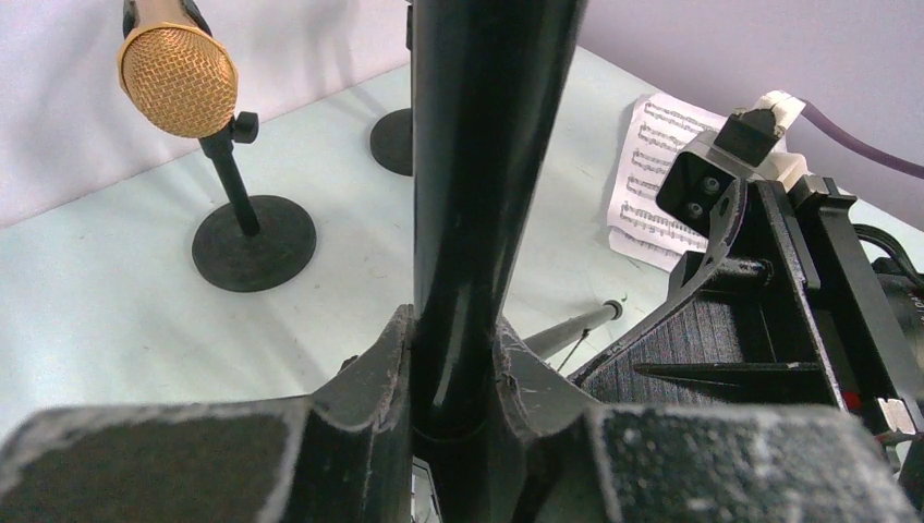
1. The tan microphone sideways from the fingers: how far? [millimeters]
122 mm to the left
2. What is the forward (approach-axis) distance from the jaw tips to the round-based holder at (245, 264)? [millimeters]
around 190 mm
3. How far must I push the gripper forward so the fingertips line up with the tan microphone? [millimeters]
around 111 mm
